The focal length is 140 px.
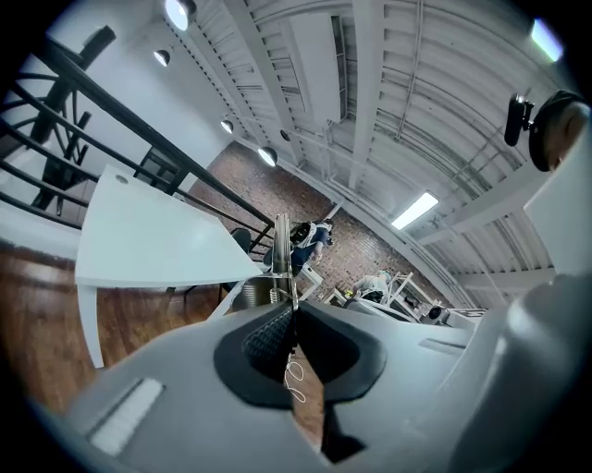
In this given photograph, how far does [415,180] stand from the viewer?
5.852 ft

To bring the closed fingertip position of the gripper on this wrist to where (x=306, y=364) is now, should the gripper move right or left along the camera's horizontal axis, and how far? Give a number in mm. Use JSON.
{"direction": "right", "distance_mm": 138}

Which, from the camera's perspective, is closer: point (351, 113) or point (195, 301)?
point (195, 301)

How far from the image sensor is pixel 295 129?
300.0 centimetres

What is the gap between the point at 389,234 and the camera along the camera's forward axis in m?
3.068

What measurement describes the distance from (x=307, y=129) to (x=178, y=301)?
3765mm

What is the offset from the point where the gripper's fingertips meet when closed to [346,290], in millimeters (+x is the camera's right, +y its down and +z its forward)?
(1215, 1271, 2971)

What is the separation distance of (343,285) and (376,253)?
1094 mm

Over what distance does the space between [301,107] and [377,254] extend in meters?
3.682

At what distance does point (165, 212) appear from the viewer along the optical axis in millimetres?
515

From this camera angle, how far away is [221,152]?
535.8 cm

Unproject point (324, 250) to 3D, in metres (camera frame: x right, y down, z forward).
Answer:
(0.734, 0.398, 3.435)

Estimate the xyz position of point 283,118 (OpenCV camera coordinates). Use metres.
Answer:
(-0.249, -2.581, 2.571)

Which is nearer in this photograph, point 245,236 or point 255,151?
point 245,236

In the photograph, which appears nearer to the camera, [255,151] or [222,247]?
[222,247]

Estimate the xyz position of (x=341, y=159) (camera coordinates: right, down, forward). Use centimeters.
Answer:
(105.7, -170.7, 284.4)

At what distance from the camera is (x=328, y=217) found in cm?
346.7

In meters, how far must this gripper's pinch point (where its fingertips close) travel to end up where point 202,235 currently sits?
0.743

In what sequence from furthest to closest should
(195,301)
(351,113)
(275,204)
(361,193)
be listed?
(275,204) → (361,193) → (351,113) → (195,301)

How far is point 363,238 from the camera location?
325.5 cm

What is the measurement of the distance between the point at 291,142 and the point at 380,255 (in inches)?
142.78

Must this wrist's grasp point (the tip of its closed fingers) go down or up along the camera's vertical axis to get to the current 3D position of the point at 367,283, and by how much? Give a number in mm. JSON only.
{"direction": "down", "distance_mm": 634}

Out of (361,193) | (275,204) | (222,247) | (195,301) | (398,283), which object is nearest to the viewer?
(222,247)

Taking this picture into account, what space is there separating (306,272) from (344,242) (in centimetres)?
162.0

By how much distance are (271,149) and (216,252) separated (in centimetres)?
286.4

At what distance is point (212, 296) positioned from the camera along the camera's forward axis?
4.354ft

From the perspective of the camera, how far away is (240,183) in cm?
462.0
